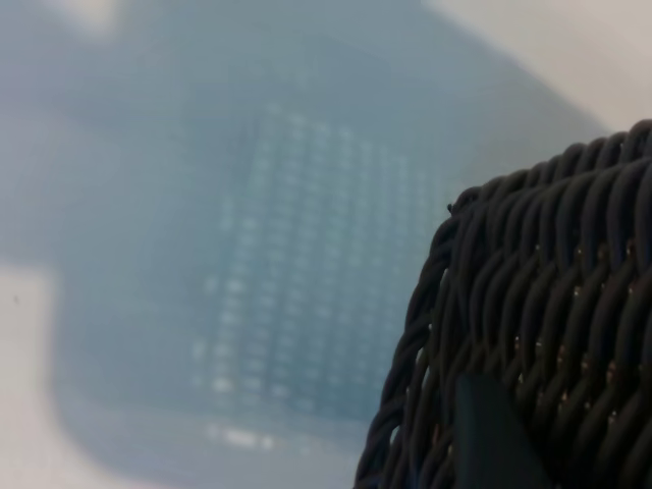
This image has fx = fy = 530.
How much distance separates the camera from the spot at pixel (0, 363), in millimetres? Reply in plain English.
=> The spot at pixel (0, 363) appears at a camera distance of 140 mm.
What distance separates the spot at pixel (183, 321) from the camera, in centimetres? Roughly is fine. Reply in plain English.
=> From the viewpoint of this photo, the spot at pixel (183, 321) is 16 cm away.
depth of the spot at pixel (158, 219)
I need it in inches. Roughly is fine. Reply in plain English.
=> The estimated depth of the spot at pixel (158, 219) from the camera is 6 in.
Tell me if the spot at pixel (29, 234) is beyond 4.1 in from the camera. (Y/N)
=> Y
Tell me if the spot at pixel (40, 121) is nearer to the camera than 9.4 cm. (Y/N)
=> N
